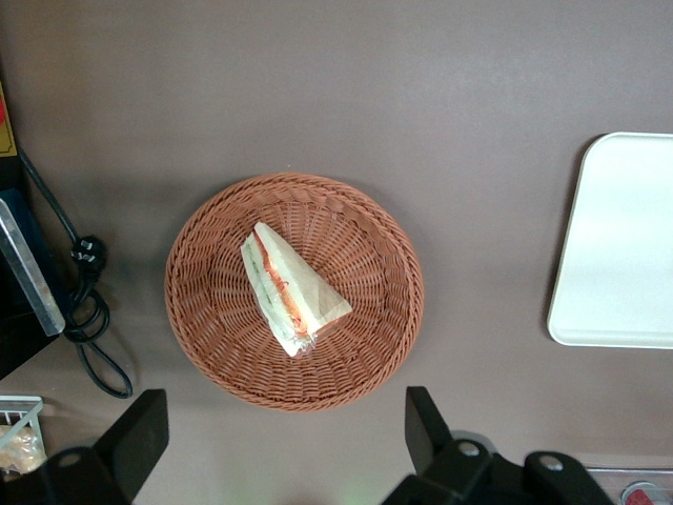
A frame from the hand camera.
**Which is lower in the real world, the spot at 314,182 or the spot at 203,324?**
the spot at 203,324

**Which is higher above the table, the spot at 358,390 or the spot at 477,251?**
the spot at 358,390

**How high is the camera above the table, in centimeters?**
47.7 centimeters

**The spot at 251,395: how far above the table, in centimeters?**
5.5 centimeters

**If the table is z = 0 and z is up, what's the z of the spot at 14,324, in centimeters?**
7.6 centimeters

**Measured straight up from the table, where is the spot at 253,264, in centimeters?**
5.5 centimeters

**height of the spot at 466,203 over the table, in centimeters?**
0.0 centimeters

